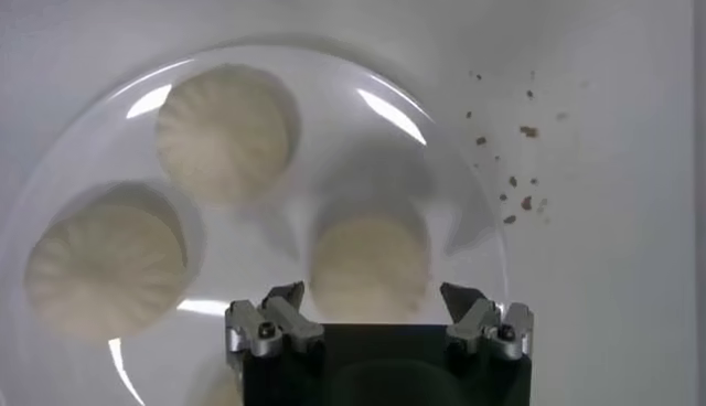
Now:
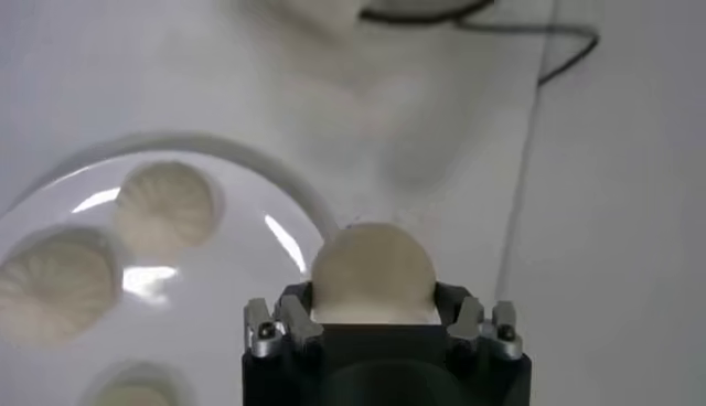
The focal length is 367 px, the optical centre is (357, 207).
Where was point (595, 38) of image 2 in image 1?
out of view
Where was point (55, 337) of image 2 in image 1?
[129, 328]
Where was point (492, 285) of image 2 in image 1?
[692, 158]
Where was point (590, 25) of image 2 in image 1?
out of view
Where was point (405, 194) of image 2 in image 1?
[539, 55]
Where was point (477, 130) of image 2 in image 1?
out of view
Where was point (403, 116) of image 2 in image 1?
out of view
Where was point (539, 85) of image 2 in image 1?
out of view
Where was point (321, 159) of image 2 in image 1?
[413, 30]
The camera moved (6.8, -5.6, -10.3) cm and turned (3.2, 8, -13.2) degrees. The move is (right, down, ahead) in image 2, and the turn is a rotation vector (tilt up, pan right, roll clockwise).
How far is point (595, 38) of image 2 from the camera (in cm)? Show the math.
Same point in image 1: out of view, so can't triangulate
Depth ~ 48.7 cm
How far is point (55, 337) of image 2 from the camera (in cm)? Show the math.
Same point in image 1: (129, 328)
Lens distortion: small
Without the rotation = (129, 328) rotated by (-3.2, -8, 13.2) degrees = (18, 297)
Shift in y = 297 - 337 = -40 px
Pixels from centre = 297 - 207 = 90 px
Depth = (focal length * move down - pixels from centre * move ahead) / shift = (367 * (-5.6) - 90 * (-10.3)) / (-40) = (-2055.2 - (-927)) / (-40) = -1128.2 / (-40) = 28.2 cm
